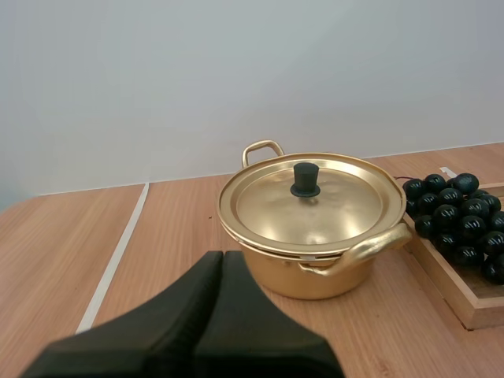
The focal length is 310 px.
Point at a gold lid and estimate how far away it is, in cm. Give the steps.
Pixel: (359, 202)
Edges: (223, 187), (398, 221)
Size in pixels = sqrt((398 - 223)^2 + (221 - 187)^2) = 178 px
Actual size: about 16.6 cm
Distance = focal length * actual size / size in pixels = 310 * 16.6 / 178 = 28.9 cm
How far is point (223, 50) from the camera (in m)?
0.404
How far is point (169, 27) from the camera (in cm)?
38.4
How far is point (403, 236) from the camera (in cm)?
20.2
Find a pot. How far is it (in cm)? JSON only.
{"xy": [310, 218], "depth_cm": 25.5}
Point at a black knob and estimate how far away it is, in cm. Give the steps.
Pixel: (305, 187)
Edges: (305, 162), (305, 197)
Size in pixels = 197 - 162 = 35 px
Actual size: about 3.2 cm
Distance = focal length * actual size / size in pixels = 310 * 3.2 / 35 = 28.3 cm
